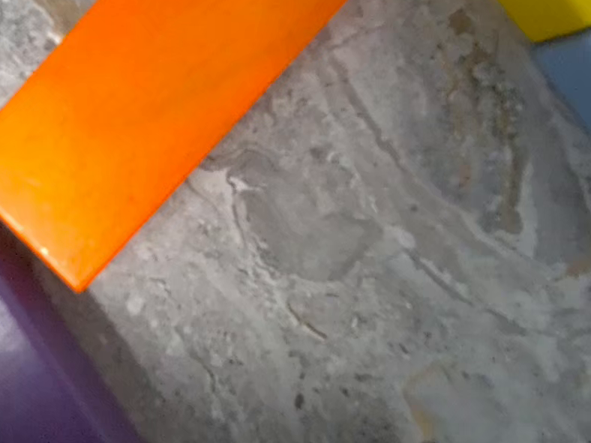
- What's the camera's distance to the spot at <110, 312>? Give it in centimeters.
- 9.3 centimeters
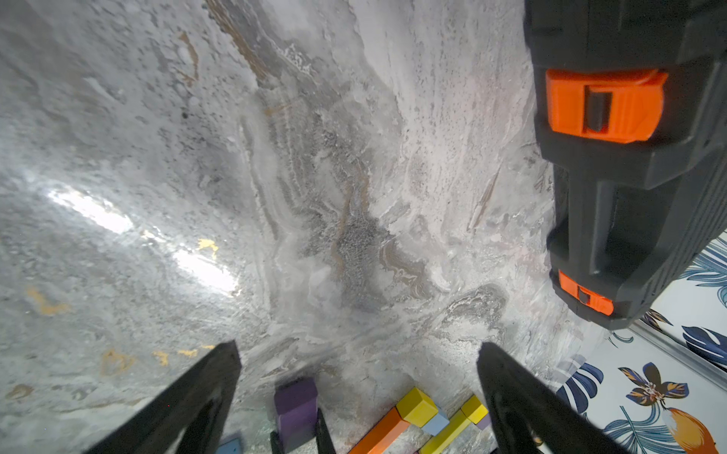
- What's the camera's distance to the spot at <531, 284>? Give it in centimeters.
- 31.4 centimeters
